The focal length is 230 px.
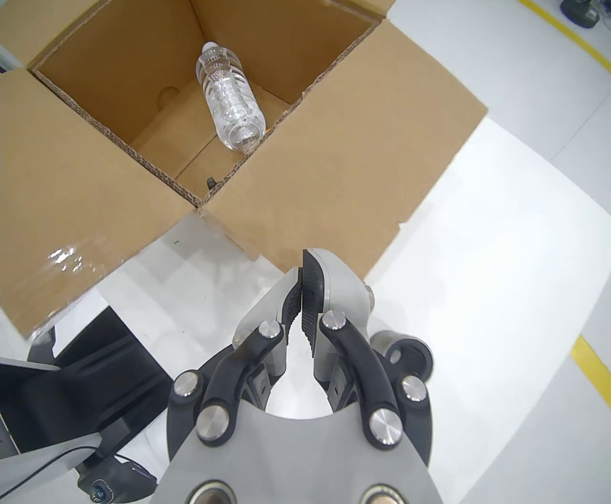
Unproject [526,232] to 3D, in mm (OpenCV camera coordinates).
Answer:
(297, -28, 305)

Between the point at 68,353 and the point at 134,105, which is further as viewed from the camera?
the point at 68,353

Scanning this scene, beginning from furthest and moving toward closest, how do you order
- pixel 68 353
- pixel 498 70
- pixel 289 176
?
1. pixel 498 70
2. pixel 68 353
3. pixel 289 176

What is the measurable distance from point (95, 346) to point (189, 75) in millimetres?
671

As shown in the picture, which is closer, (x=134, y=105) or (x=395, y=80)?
(x=395, y=80)

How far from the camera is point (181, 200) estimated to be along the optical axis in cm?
16.5

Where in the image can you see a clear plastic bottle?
[229,106]

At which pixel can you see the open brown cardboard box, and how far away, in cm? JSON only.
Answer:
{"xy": [119, 62], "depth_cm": 28.1}

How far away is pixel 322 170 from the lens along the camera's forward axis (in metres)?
0.174

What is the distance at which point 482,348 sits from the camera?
0.281 metres

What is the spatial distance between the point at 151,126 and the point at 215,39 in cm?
17.1

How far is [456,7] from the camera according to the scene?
124.0 cm

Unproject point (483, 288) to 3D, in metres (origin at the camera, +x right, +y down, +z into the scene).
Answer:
(0.226, 0.046, 0.294)

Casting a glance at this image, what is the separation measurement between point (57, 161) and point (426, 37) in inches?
68.50

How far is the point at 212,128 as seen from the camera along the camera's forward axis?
0.374 metres

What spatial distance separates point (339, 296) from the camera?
0.288ft

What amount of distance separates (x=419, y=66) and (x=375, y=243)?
0.162 metres

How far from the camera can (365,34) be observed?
19.1 centimetres

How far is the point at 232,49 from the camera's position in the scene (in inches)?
12.98
